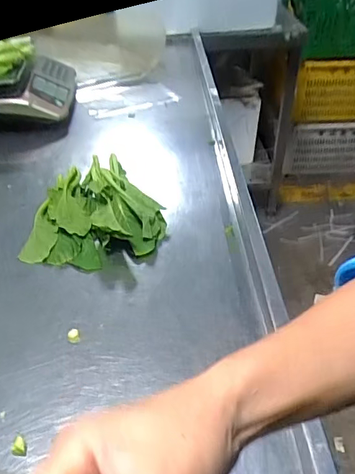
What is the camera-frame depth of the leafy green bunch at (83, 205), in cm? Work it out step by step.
Edge pixels: (32, 225), (166, 225)
Physical size across the view ~ 24.9 cm
Size in the image = 166 - 32 = 134 px
Focal length ~ 470 px
Depth = focal length * physical size / size in the image = 470 * 24.9 / 134 = 87.3 cm
